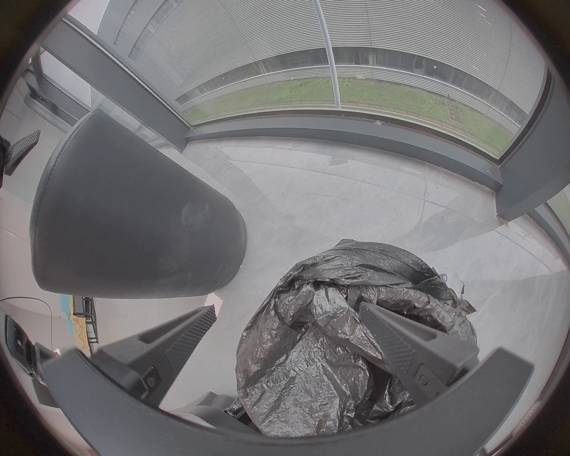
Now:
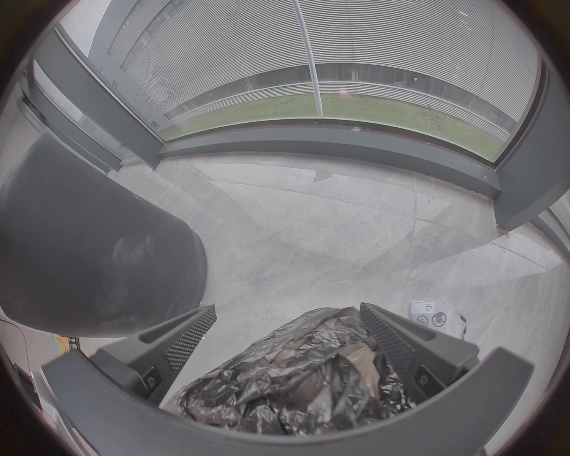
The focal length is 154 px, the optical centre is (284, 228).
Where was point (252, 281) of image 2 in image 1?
[289, 246]
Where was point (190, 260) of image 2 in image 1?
[235, 228]
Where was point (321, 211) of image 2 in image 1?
[348, 190]
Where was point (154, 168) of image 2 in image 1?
[181, 151]
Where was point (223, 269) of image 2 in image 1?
[262, 237]
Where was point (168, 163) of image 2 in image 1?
[196, 146]
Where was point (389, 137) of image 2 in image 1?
[406, 131]
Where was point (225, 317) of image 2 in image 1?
[264, 277]
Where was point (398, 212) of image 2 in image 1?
[411, 194]
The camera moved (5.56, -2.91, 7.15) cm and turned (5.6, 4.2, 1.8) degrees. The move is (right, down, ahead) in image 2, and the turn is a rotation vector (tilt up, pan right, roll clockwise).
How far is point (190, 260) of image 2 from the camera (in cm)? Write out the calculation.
In image 1: (235, 228)
Lens distortion: too large to triangulate
Depth by eye ≈ 30.9 cm
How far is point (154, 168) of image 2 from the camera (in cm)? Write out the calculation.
In image 1: (181, 151)
Lens distortion: too large to triangulate
Depth by eye ≈ 70.7 cm
